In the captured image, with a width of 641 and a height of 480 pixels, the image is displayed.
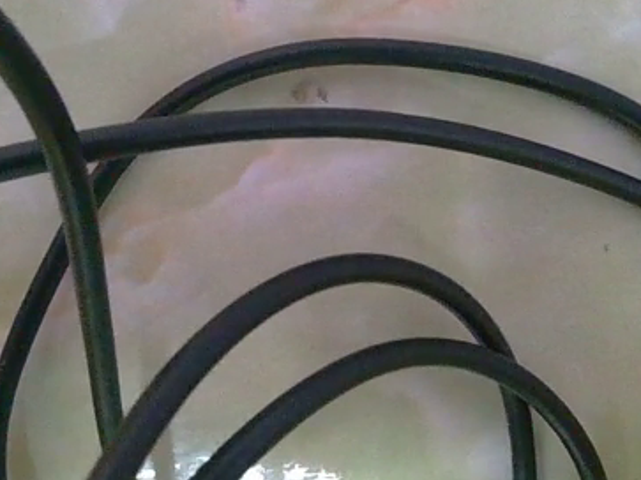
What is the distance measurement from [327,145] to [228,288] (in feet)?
0.076

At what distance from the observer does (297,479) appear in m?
0.098

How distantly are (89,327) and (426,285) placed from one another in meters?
0.043

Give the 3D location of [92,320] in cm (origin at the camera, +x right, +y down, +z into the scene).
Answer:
(-2.9, 1.0, 8.8)

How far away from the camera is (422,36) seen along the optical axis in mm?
84

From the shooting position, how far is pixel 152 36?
8.5 centimetres

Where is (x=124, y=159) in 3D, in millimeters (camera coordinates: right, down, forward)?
(-25, -10, 88)

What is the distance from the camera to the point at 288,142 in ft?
0.288

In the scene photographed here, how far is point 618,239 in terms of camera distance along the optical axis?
0.089 meters

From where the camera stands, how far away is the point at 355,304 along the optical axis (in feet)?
0.303

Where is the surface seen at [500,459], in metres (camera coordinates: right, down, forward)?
(0.025, 0.030, 0.097)

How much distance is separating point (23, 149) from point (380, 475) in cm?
6.4

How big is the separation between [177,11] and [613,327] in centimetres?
7.0

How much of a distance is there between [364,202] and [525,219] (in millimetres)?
21

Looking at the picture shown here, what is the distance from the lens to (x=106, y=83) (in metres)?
0.087

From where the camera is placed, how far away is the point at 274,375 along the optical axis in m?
0.095

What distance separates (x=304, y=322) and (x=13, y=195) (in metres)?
0.042

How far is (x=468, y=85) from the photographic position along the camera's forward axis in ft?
0.281
